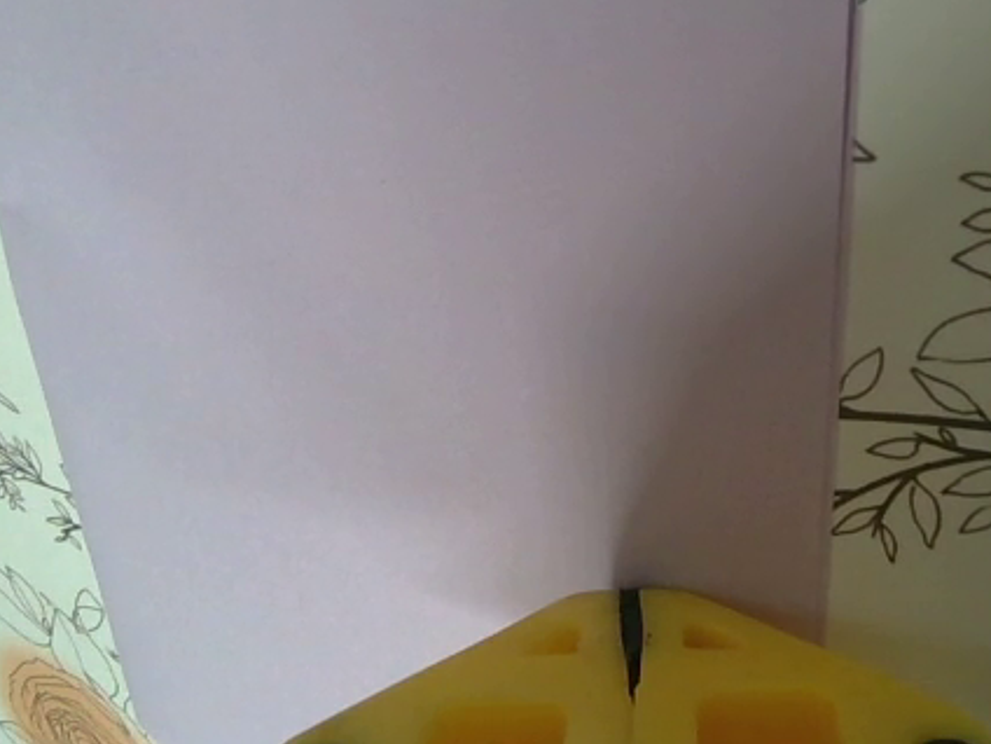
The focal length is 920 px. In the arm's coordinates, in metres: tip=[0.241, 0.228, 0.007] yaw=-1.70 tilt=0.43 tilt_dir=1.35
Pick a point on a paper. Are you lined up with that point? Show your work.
Paper: pixel (403, 153)
Going straight down, the gripper lands at: (636, 632)
Gap right in the picture: about -0.022 m
Gap up in the picture: about 0.049 m
Picture right, in the arm's axes = (cos(yaw), sin(yaw)) = (cos(-1.70), sin(-1.70)) = (-0.129, -0.992)
Picture up, in the arm's axes = (-sin(yaw), cos(yaw)) = (0.992, -0.129)
Move = gap right * picture right + gap up * picture up = -0.022 * (-0.129, -0.992) + 0.049 * (0.992, -0.129) = (0.051, 0.016) m
Goal = tip + move = (0.241, 0.228) + (0.051, 0.016) = (0.292, 0.244) m
Distance to move = sqrt(0.051^2 + 0.016^2) = 0.053 m
Lined up (within 0.02 m)? 0.053 >= 0.02, so no
